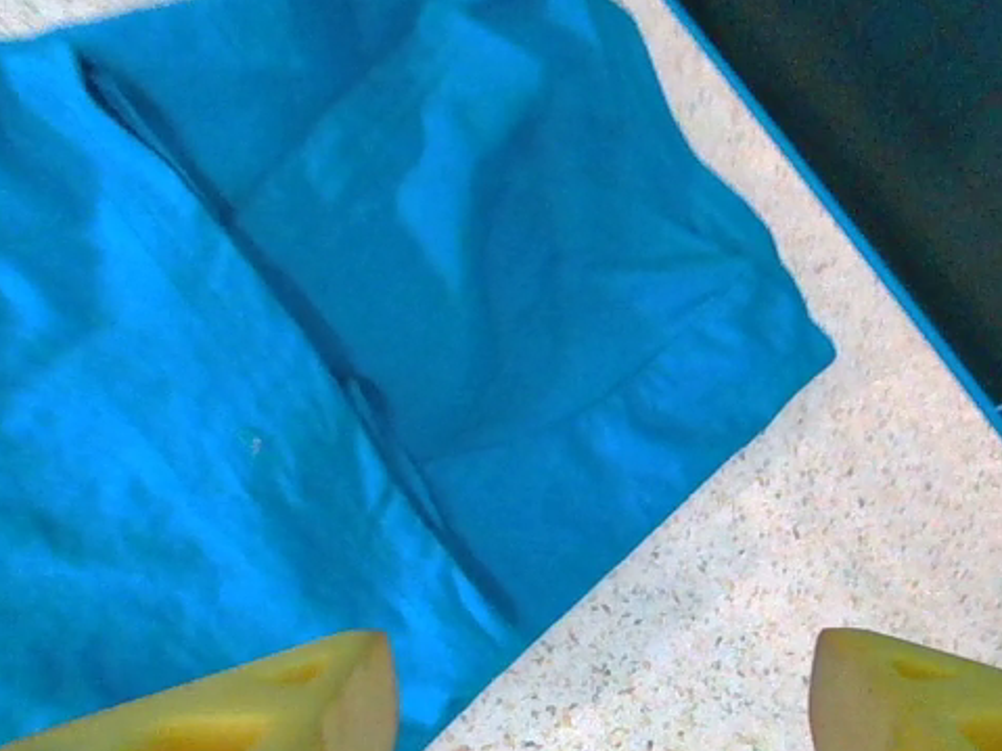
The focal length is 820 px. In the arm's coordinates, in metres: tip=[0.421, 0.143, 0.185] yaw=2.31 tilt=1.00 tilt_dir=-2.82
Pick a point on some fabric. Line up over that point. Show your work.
Fabric: pixel (348, 306)
Spot straight below the gripper: (277, 710)
Error right in the image ≈ 0.002 m
Error up in the image ≈ 0.120 m
Image right, in the arm's axes = (cos(yaw), sin(yaw)) = (cos(2.31), sin(2.31)) = (-0.674, 0.739)
Image up, in the arm's axes = (-sin(yaw), cos(yaw)) = (-0.739, -0.674)
Move = error right × image right + error up × image up = 0.002 × (-0.674, 0.739) + 0.120 × (-0.739, -0.674) = (-0.090, -0.079) m
Target = tip + move = (0.421, 0.143) + (-0.090, -0.079) = (0.331, 0.064) m
Length of the move = √((-0.090)² + (-0.079)²) = 0.120 m
Lined up before moving (within 0.02 m)? 0.120 ≥ 0.02, so no
